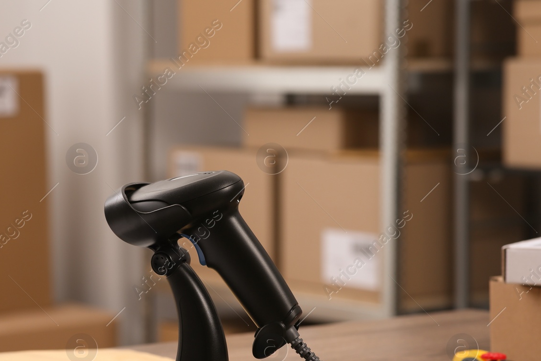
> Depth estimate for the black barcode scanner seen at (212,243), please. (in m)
Approximately 0.953 meters
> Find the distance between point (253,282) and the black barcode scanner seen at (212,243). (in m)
Approximately 0.040 meters
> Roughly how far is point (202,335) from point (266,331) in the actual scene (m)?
Approximately 0.046 meters
